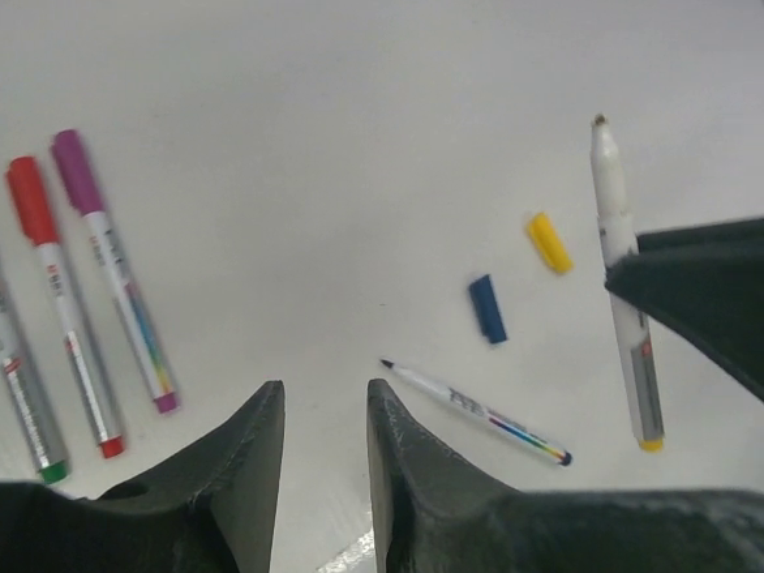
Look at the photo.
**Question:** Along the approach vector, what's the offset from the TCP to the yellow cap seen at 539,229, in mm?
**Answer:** Something like 175 mm.

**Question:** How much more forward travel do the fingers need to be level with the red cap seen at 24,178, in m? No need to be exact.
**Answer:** About 0.12 m along the axis.

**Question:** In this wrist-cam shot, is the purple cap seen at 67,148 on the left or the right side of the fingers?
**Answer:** From what I can see, left.

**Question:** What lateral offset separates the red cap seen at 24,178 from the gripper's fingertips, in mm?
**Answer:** Something like 140 mm to the left.

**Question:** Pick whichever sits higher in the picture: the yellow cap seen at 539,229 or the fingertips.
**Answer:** In the picture, the yellow cap seen at 539,229 appears higher than the fingertips.

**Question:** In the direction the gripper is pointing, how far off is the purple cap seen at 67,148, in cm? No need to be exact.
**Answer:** I'd say 13 cm.

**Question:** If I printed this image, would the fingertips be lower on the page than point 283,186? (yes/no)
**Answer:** Yes.

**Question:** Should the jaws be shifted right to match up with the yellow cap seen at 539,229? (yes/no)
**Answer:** Yes

